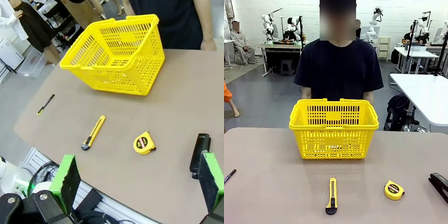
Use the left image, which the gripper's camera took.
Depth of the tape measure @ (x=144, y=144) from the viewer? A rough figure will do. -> 65 cm
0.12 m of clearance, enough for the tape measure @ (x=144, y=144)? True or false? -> true
